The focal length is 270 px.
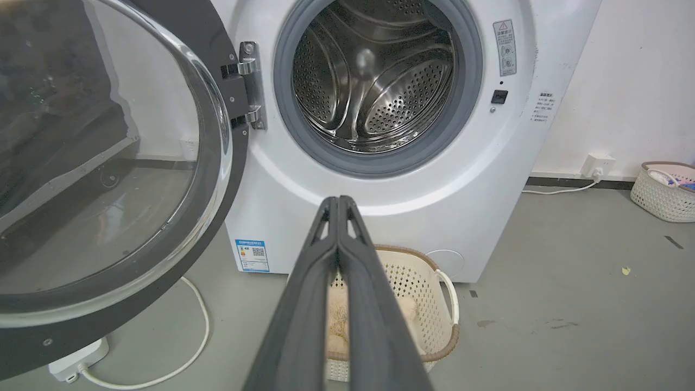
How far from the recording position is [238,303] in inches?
24.87

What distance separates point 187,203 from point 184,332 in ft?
1.255

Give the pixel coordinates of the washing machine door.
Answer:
(109,163)

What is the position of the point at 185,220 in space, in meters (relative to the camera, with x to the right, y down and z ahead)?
(-0.211, 0.041, 0.350)

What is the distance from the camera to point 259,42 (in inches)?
16.09

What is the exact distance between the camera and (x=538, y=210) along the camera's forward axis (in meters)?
0.979

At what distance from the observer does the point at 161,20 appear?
0.266 m

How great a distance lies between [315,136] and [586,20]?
1.479 ft

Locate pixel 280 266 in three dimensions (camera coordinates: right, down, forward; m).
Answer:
(-0.157, 0.191, 0.653)

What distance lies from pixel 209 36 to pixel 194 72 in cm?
11.0

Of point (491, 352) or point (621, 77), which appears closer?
point (491, 352)

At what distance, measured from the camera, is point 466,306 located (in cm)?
64.3

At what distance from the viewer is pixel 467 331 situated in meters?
0.591

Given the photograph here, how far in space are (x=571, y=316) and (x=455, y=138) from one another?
0.555m

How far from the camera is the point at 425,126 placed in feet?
1.663

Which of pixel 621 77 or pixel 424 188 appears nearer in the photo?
pixel 424 188

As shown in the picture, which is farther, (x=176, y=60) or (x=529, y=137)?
(x=529, y=137)

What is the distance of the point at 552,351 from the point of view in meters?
0.552
